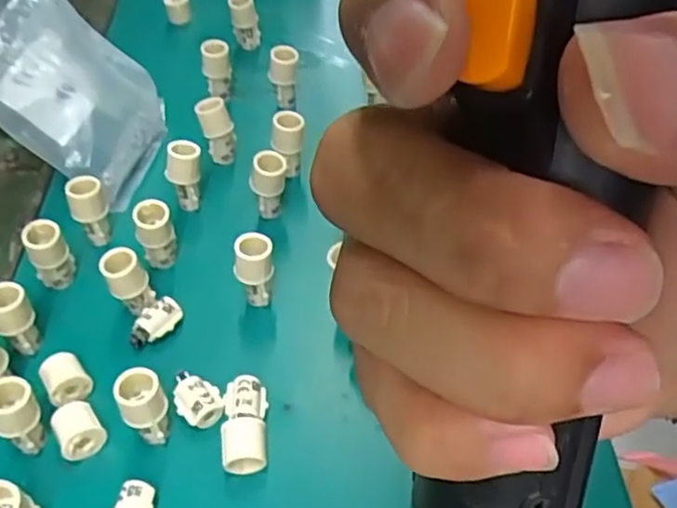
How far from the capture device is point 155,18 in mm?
576

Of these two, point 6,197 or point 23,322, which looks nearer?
point 23,322

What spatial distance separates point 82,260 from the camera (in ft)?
1.326

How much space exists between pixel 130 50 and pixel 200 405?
0.372 metres

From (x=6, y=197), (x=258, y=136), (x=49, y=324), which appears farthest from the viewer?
(x=258, y=136)

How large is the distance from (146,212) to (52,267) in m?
0.058

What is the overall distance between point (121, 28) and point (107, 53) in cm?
15.0

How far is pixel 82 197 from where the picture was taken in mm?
381

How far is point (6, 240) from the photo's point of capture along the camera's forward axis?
411mm

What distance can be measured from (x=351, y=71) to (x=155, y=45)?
0.173 metres

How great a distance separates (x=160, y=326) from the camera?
0.355 meters

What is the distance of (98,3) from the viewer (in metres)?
0.609

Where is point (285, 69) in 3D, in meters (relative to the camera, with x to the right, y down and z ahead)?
(-0.035, -0.124, 0.464)

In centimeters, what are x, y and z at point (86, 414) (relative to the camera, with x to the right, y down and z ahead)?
(-11.5, 7.3, 31.5)

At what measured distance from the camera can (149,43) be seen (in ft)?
1.890

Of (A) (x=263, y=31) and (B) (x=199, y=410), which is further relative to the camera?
(A) (x=263, y=31)

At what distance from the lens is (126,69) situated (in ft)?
1.495

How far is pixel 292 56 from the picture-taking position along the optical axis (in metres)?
0.464

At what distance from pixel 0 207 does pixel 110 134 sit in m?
0.083

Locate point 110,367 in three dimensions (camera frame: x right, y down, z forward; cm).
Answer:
(-13.2, 6.6, 40.0)

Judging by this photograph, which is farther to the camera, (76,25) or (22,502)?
(76,25)

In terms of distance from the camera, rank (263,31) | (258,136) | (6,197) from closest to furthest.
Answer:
(6,197) → (258,136) → (263,31)

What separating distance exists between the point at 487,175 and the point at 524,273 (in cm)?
1.4
